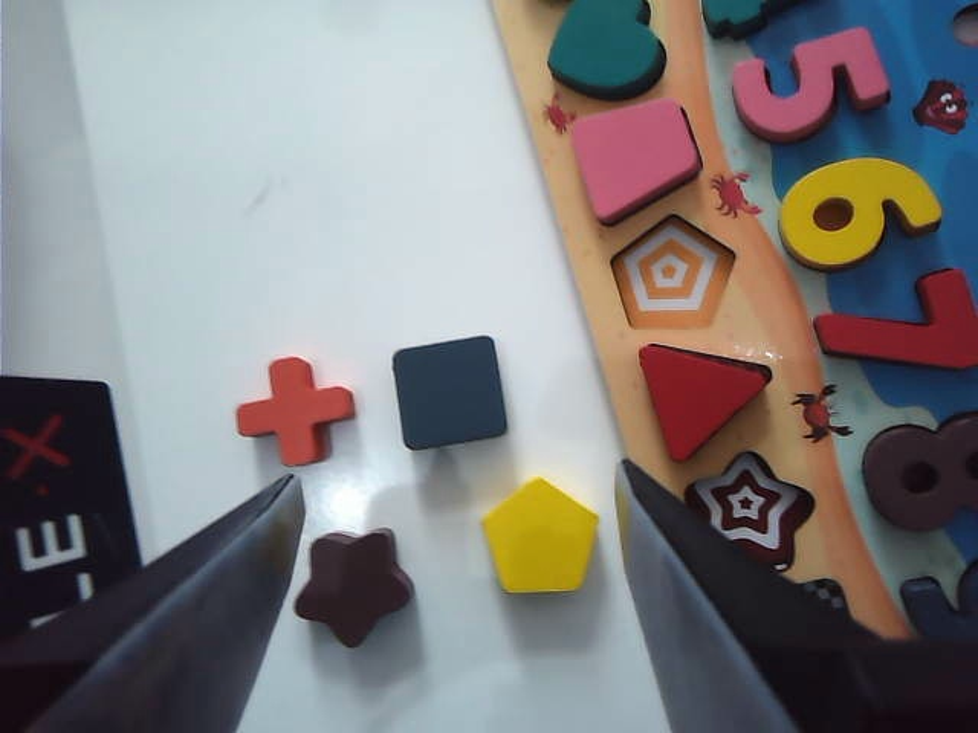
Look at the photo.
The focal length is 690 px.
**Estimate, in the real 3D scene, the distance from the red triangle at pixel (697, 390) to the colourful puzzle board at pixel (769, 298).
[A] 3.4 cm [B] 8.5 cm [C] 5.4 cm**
A

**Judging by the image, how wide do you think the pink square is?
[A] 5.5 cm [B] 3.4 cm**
B

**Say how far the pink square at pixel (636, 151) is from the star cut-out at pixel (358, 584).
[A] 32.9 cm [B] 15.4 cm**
B

